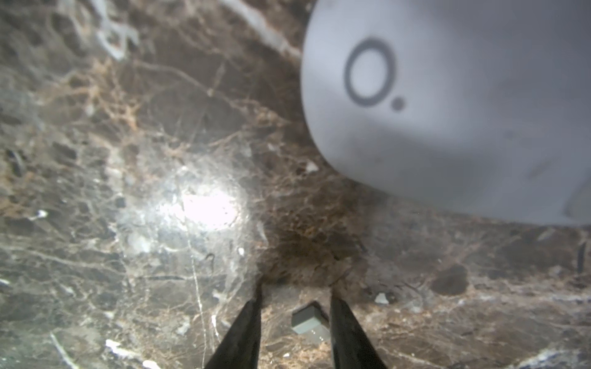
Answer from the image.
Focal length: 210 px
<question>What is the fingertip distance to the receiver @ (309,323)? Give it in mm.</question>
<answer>roughly 11 millimeters</answer>
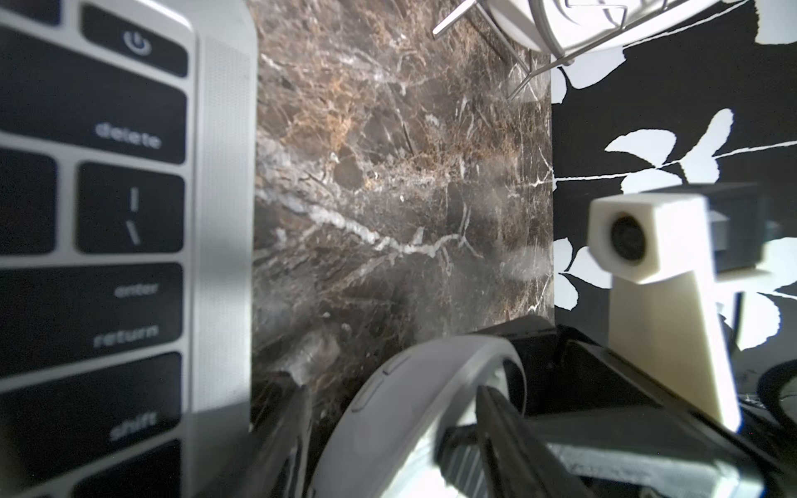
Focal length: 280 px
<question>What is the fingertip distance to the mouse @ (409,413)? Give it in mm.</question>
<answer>roughly 12 millimeters</answer>
